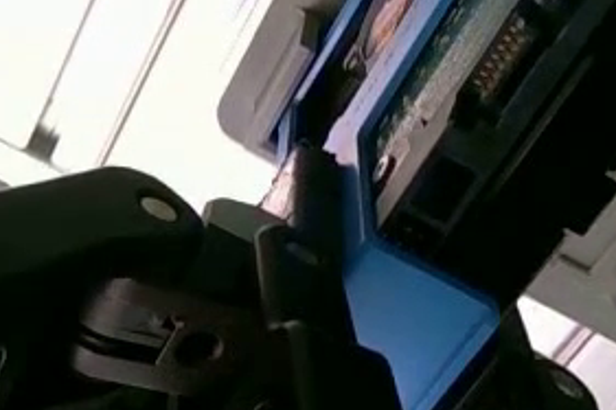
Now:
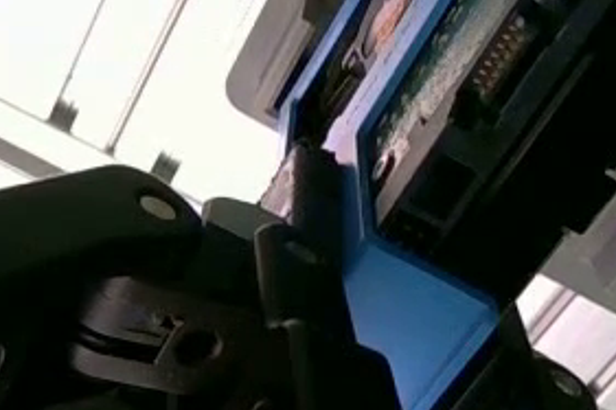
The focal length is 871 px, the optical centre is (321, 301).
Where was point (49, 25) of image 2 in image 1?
[26, 46]
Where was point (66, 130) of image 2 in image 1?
[46, 159]
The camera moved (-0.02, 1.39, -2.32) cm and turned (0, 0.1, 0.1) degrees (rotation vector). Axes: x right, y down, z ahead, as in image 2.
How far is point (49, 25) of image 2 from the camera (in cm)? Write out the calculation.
In image 1: (26, 46)
Lens distortion: small
With the camera's turn undone = (26, 46) rotated by (0, -0.1, -0.1) degrees = (24, 46)
Parallax in x = 24 − 49 = -25 px
Pixels from centre = 24 − 321 = -297 px
Depth = (focal length × move right − pixels from centre × move ahead) / parallax = (871 × (-0.02) − (-297) × (-2.32)) / (-25) = (-17.42 − 689.04) / (-25) = -706.46 / (-25) = 28.3 cm
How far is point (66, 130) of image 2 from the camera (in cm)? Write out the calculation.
In image 1: (46, 159)
Lens distortion: small
With the camera's turn undone = (46, 159) rotated by (0, -0.1, -0.1) degrees = (44, 159)
Parallax in y = 159 − 130 = 29 px
Pixels from centre = 159 − 301 = -142 px
Depth = (focal length × move down − pixels from centre × move ahead) / parallax = (871 × 1.39 − (-142) × (-2.32)) / 29 = (1210.69 − 329.44) / 29 = 881.25 / 29 = 30.4 cm
